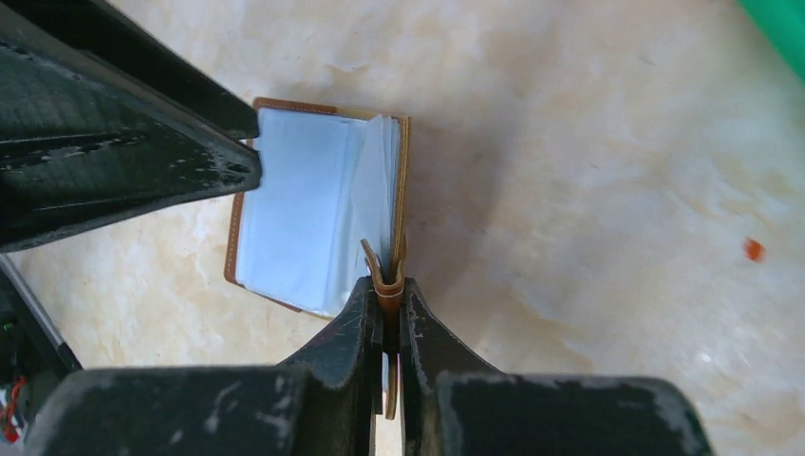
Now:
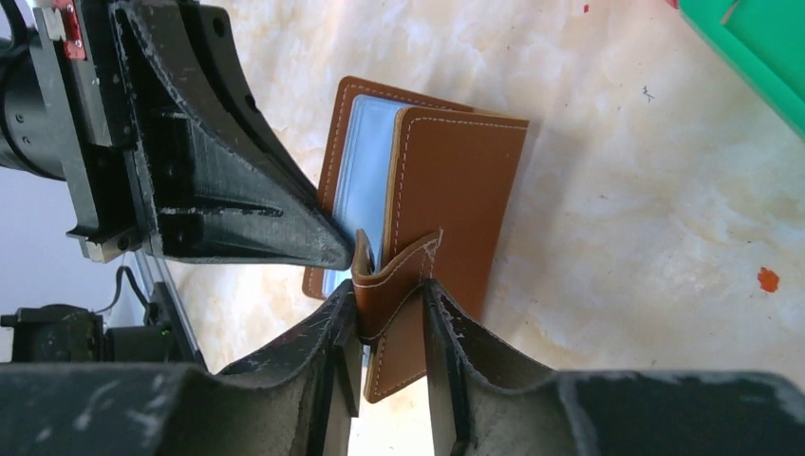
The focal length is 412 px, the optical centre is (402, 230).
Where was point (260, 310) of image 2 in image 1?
[157, 291]
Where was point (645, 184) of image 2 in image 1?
[639, 155]
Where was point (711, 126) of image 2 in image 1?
[708, 99]
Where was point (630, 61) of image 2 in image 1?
[628, 22]
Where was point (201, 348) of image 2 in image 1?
[68, 341]
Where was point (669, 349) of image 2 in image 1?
[658, 317]
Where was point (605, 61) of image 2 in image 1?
[600, 19]
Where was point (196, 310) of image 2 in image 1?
[54, 295]
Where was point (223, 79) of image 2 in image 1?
moved
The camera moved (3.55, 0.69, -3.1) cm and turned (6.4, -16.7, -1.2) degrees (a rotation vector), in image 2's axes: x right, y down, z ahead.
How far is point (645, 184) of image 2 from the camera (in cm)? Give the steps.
Same point in image 1: (639, 155)
Lens distortion: small
Without the rotation = (639, 155) rotated by (-6.4, 16.7, 1.2) degrees = (833, 197)
Disparity in x = 833 - 645 = 188 px
Pixels from centre = 833 - 402 = 431 px
Depth = (focal length * move right - pixels from centre * move ahead) / disparity = (412 * 3.55 - 431 * (-3.1)) / 188 = (1462.6 - (-1336.1)) / 188 = 2798.7 / 188 = 14.9 cm
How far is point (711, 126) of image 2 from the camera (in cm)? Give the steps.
Same point in image 1: (708, 99)
Lens distortion: small
Without the rotation = (708, 99) rotated by (-6.4, 16.7, 1.2) degrees = (940, 123)
Disparity in x = 940 - 711 = 229 px
Pixels from centre = 940 - 402 = 538 px
Depth = (focal length * move right - pixels from centre * move ahead) / disparity = (412 * 3.55 - 538 * (-3.1)) / 229 = (1462.6 - (-1667.8)) / 229 = 3130.4 / 229 = 13.7 cm
